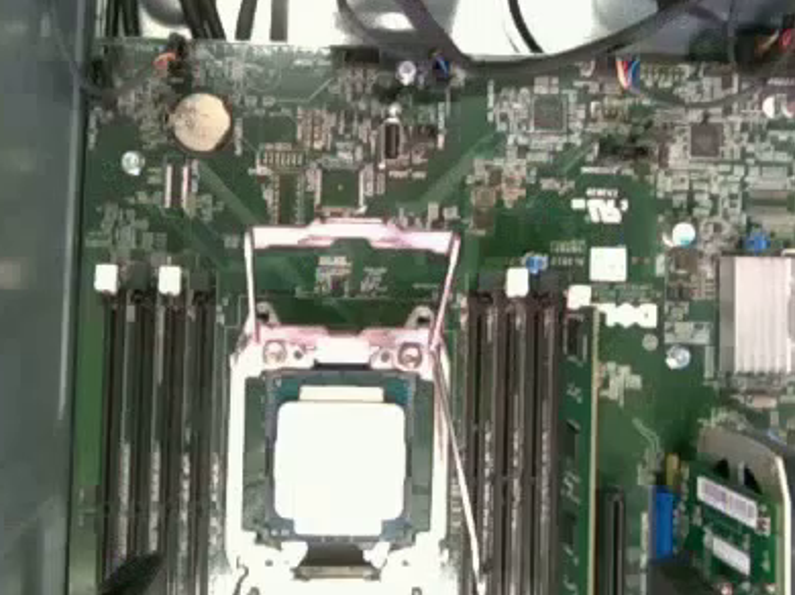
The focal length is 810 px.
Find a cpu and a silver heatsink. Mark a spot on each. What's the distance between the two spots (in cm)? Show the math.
Cpu: pixel (337, 465), depth ≈ 26.5 cm
Silver heatsink: pixel (783, 314), depth ≈ 28.2 cm
Difference across the image ≈ 16.3 cm
Depth difference = 28.2 − 26.5 = 1.7 cm
Straight-line distance = √(difference across the image² + depth difference²) = √(16.3² + 1.7²) = 16.4 cm
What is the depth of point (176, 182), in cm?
27.8
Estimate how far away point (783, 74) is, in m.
0.286
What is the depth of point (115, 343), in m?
0.272
